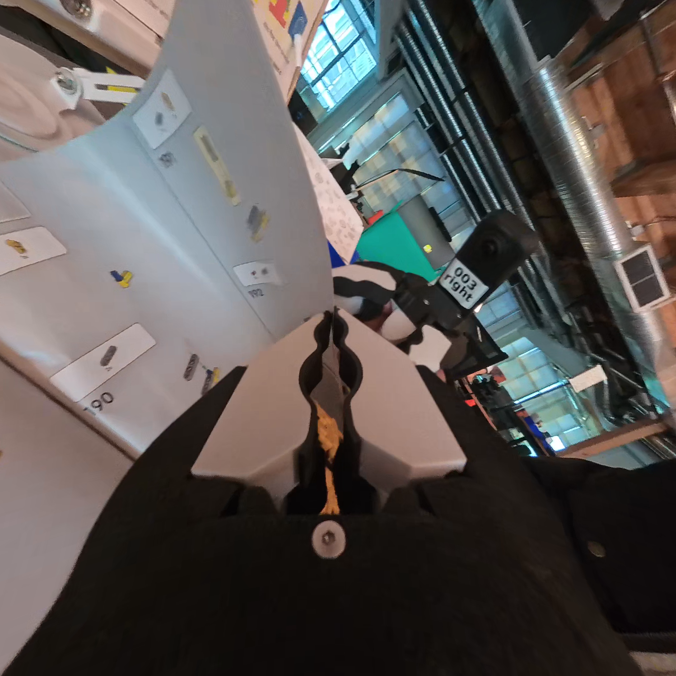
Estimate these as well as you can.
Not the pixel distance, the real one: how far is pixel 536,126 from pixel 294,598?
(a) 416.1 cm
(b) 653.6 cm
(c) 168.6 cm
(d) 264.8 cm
a
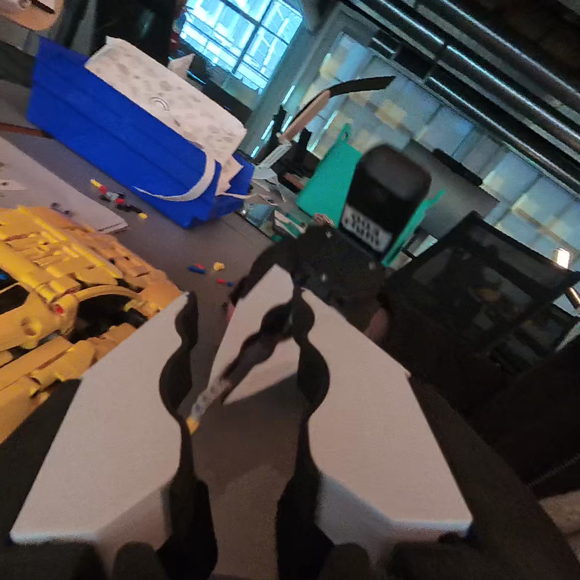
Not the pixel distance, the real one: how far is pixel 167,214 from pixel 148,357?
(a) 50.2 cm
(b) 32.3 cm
a
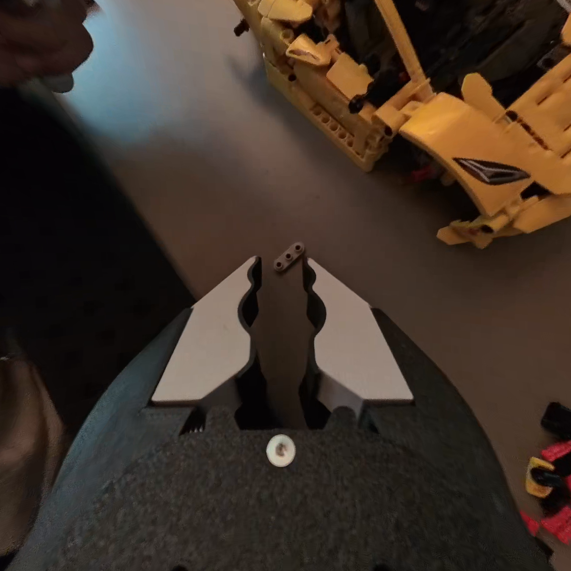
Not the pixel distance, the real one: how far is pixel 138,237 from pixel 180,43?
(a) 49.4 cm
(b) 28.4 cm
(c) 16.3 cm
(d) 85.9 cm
c
